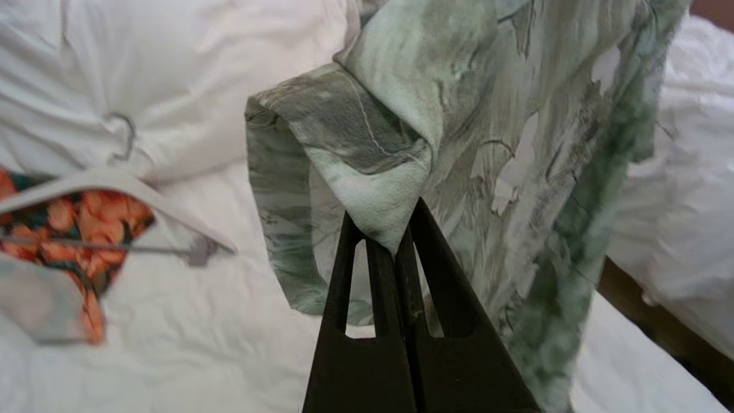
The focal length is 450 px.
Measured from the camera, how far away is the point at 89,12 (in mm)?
702

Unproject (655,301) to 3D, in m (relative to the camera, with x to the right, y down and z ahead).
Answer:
(0.662, 0.219, 1.062)

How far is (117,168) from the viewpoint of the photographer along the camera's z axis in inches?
29.09

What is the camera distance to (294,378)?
1.948 feet

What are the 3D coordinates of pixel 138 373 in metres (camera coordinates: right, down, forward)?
(-0.305, 0.222, 0.574)

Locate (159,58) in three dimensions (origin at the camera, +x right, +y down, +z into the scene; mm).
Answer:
(-350, -249, 746)

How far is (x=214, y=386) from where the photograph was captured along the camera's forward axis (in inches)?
22.64

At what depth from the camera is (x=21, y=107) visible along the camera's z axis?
70.1cm

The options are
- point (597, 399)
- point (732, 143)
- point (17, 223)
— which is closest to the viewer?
point (597, 399)

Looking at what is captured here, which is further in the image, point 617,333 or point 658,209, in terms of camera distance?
point 658,209

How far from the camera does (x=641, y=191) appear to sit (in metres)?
1.10

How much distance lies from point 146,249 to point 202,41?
37.1 cm

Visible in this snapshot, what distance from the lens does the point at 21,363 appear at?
55.8 cm

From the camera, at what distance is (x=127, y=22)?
2.367 ft

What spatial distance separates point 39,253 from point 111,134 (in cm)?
22.5

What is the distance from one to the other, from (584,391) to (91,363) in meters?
0.66

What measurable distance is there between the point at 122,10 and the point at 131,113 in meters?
0.16

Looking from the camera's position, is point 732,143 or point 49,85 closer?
point 49,85

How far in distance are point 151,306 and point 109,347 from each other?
7.9cm

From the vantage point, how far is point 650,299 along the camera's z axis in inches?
42.82

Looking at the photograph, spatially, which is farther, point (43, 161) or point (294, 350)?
point (43, 161)

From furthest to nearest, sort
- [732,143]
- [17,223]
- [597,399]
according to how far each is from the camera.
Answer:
[732,143] > [17,223] > [597,399]

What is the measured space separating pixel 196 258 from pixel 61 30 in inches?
16.32
